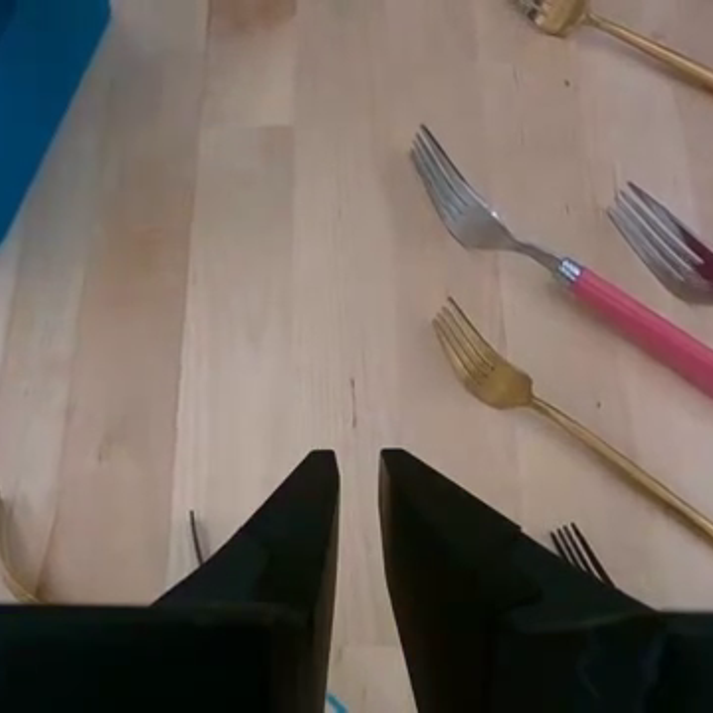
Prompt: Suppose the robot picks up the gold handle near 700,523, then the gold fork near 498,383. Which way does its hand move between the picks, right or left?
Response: left

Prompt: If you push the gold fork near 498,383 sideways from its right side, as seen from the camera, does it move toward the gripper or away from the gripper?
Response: toward the gripper

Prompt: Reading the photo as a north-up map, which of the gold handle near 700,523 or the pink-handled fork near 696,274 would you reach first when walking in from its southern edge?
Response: the gold handle

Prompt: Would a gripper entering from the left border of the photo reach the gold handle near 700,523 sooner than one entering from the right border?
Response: no

